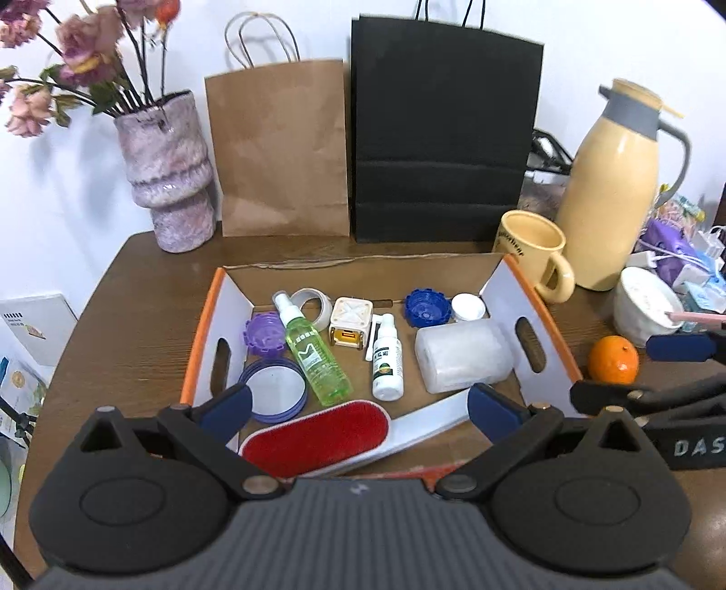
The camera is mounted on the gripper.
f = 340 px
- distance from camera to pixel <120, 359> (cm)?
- 33.7 cm
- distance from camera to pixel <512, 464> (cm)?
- 6.5 cm
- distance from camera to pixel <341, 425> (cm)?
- 26.5 cm
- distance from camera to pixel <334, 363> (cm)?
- 30.7 cm
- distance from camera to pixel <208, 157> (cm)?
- 48.3 cm
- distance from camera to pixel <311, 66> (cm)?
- 37.1 cm
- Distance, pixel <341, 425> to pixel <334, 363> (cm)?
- 6.3 cm
